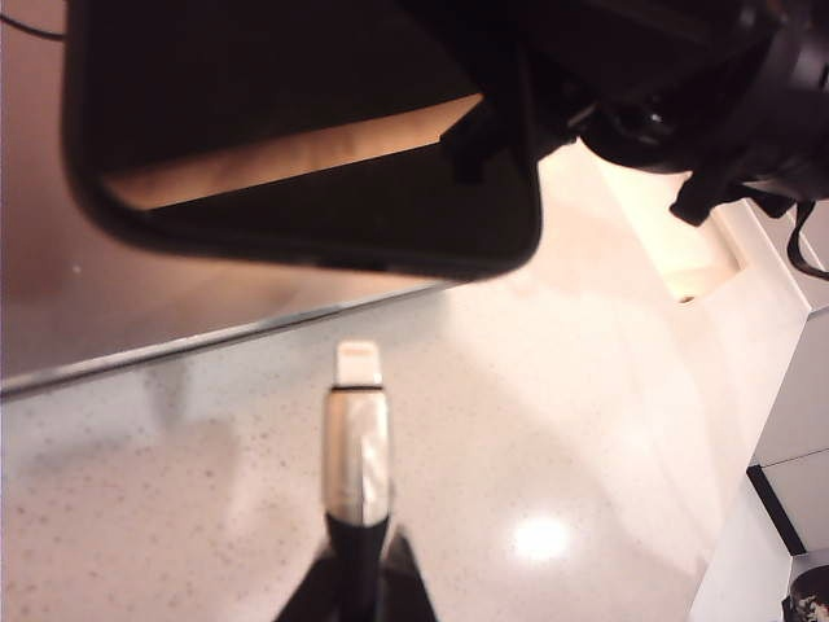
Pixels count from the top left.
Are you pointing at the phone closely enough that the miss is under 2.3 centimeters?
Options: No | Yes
No
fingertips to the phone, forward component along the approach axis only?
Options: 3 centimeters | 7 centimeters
3 centimeters
